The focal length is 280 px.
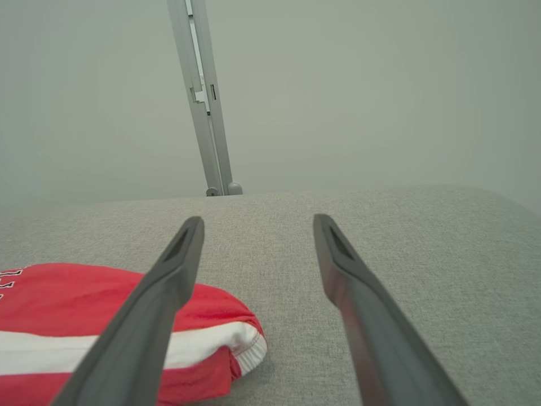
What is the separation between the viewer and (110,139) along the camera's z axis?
2.315 ft

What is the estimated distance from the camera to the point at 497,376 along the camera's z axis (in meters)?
0.185

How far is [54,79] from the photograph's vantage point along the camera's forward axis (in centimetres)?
63.2

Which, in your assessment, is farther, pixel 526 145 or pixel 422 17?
pixel 526 145

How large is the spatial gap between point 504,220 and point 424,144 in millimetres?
404

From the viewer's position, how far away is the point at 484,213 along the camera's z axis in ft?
1.166

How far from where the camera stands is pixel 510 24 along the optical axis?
573mm

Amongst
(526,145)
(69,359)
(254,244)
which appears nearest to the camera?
(69,359)

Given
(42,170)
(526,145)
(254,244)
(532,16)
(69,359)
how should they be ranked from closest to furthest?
(69,359) → (254,244) → (532,16) → (526,145) → (42,170)

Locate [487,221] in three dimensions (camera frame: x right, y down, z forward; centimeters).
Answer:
(25.3, 2.2, 33.9)

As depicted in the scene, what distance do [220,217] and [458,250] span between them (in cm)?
27.3

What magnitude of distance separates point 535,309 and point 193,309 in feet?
0.867

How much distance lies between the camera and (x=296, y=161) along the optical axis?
0.737 meters

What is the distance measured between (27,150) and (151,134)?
1.250 ft

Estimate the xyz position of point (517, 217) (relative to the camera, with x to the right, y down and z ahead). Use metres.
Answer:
(0.299, 0.018, 0.352)

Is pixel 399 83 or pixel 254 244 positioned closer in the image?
pixel 254 244

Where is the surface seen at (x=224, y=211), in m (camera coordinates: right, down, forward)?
(-0.066, 0.012, 0.392)

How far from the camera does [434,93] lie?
643 mm

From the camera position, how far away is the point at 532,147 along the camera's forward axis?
0.691 meters

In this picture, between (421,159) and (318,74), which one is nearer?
(318,74)

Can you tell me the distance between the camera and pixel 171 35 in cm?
59.0

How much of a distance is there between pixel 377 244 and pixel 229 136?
1.671 ft

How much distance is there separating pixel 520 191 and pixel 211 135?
2.659ft
